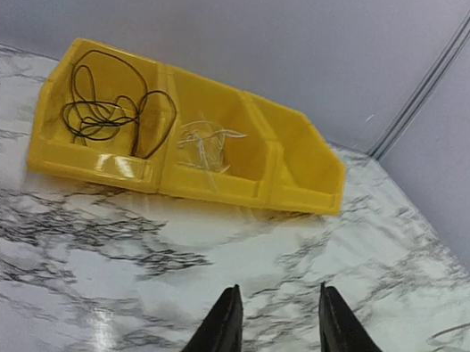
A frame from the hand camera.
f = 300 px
Prompt: Am I, at my fingertips, closer than 8 inches to the yellow plastic three-compartment bin at x=296, y=159? Reply YES or NO.
Response: NO

